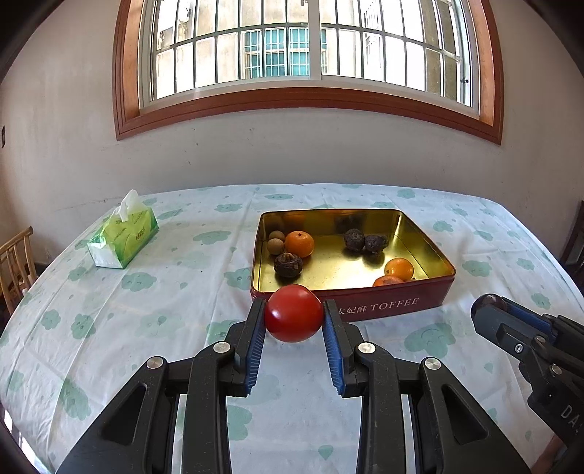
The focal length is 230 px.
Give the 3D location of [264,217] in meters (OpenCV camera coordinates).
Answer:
(-0.046, -0.046, 0.345)

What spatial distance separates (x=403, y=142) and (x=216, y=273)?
0.698 meters

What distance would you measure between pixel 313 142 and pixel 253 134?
0.634 feet

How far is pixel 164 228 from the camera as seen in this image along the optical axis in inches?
16.69

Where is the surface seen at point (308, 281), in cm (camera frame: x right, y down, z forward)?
(2.0, 4.4, 29.1)

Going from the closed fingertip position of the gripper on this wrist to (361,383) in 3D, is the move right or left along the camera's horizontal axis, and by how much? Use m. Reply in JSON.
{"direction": "right", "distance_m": 0.024}

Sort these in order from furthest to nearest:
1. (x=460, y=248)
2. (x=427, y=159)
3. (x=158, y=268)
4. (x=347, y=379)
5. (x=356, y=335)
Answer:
(x=427, y=159) → (x=460, y=248) → (x=158, y=268) → (x=356, y=335) → (x=347, y=379)

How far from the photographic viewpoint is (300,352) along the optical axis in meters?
0.204

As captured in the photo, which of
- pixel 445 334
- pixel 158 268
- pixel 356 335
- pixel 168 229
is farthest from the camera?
pixel 168 229

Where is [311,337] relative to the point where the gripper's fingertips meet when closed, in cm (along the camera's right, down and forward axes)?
(1.9, 5.8, 8.8)

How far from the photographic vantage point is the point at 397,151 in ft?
2.132

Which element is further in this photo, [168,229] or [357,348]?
[168,229]

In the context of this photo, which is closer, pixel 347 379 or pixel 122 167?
pixel 347 379

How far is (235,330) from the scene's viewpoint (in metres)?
0.094

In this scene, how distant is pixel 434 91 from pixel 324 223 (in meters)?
0.931

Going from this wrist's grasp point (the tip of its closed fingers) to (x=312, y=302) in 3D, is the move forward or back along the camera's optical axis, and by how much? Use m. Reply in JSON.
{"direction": "back", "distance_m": 0.020}

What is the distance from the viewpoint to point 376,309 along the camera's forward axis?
0.734 feet

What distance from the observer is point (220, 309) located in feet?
0.822

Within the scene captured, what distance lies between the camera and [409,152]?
0.647 metres

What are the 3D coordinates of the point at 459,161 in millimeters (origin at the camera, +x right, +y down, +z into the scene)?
(633, -328, 637)

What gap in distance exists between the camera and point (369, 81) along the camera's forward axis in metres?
0.608

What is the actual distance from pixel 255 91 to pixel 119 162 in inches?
24.68

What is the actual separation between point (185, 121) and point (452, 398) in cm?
84.7

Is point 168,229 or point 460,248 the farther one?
point 168,229

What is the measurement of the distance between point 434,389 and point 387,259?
29.2cm

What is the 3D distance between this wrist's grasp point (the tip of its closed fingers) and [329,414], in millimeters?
111

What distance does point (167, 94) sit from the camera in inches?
28.16
